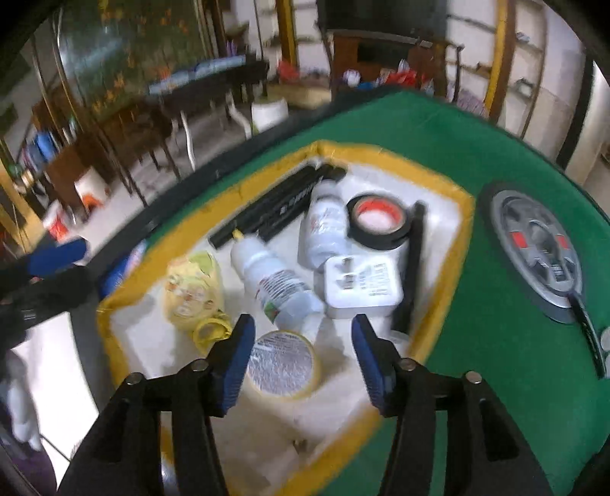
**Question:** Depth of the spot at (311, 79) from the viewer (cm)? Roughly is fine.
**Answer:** 193cm

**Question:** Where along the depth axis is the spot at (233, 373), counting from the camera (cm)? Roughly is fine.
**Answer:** 8cm

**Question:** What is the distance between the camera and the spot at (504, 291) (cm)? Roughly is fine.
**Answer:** 17cm

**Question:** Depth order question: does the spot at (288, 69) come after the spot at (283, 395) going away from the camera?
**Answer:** yes

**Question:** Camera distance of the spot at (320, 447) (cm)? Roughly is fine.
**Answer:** 11cm

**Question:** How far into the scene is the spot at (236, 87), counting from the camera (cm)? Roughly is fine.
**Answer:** 131cm

